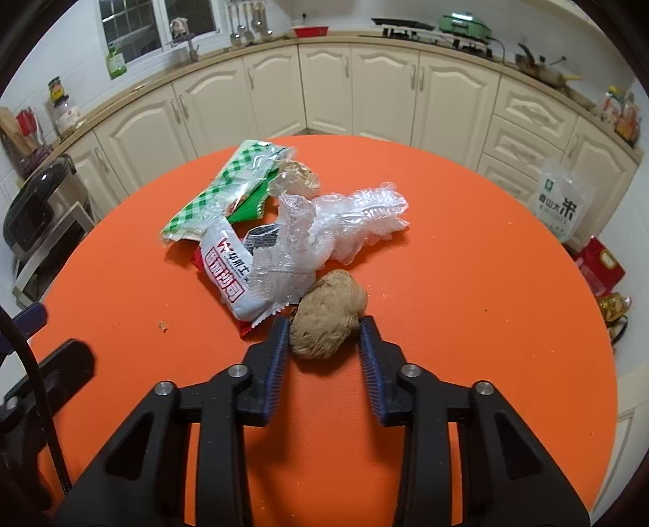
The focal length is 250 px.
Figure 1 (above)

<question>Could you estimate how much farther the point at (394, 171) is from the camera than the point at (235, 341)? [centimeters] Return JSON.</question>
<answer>{"estimate_cm": 9.1}</answer>
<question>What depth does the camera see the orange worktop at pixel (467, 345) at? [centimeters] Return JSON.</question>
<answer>{"estimate_cm": 12.1}</answer>
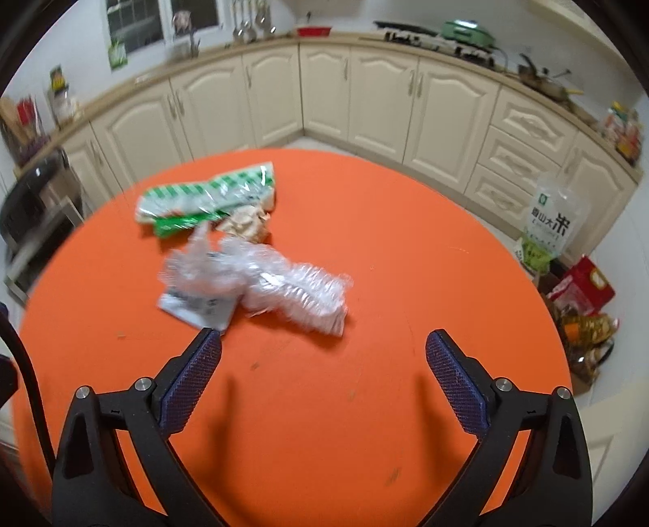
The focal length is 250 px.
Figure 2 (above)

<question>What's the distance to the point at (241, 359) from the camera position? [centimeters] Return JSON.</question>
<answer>{"estimate_cm": 13.7}</answer>
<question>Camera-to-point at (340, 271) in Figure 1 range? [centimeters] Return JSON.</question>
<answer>{"estimate_cm": 12.8}</answer>
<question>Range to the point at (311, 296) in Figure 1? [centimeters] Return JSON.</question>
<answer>{"estimate_cm": 12.2}</answer>
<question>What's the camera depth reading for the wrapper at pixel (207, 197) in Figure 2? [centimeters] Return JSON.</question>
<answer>{"estimate_cm": 20.9}</answer>
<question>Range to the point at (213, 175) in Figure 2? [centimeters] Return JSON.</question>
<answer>{"estimate_cm": 25.6}</answer>
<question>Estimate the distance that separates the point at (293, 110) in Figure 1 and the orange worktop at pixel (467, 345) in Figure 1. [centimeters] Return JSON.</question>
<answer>{"estimate_cm": 184.7}</answer>
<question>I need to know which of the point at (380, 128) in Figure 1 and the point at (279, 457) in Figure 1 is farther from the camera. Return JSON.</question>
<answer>{"estimate": "point at (380, 128) in Figure 1"}</answer>
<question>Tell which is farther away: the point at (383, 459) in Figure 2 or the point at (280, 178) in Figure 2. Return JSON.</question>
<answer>{"estimate": "point at (280, 178) in Figure 2"}</answer>
